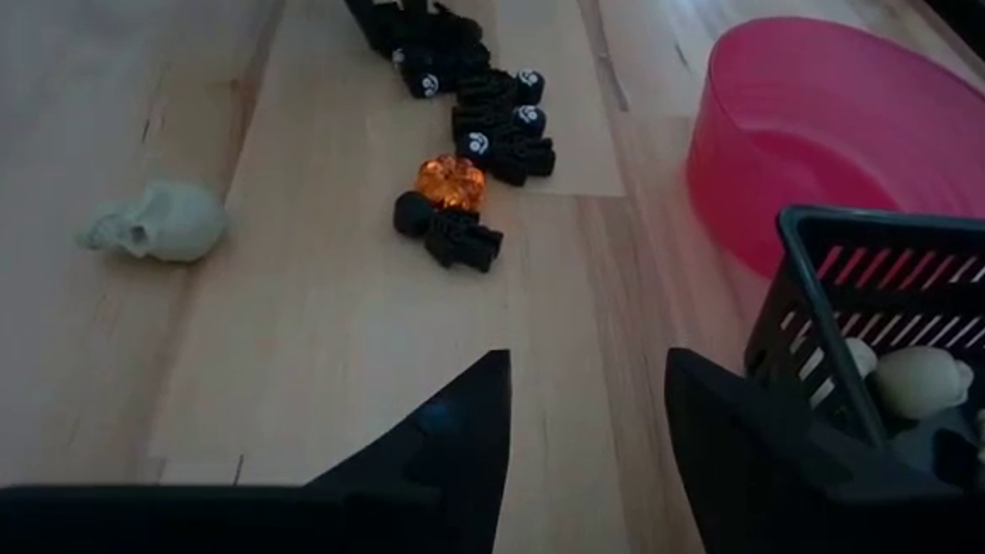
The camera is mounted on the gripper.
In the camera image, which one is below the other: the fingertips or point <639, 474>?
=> point <639, 474>
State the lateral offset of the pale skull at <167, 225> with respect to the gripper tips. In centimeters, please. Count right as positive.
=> -10.8
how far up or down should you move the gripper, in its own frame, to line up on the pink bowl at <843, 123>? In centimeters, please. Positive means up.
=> 3.5
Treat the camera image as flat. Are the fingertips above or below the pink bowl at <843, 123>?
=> below
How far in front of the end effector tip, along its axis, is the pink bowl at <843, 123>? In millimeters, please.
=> 148
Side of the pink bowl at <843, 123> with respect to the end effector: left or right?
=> right
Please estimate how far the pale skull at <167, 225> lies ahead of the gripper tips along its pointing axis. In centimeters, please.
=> 4.5
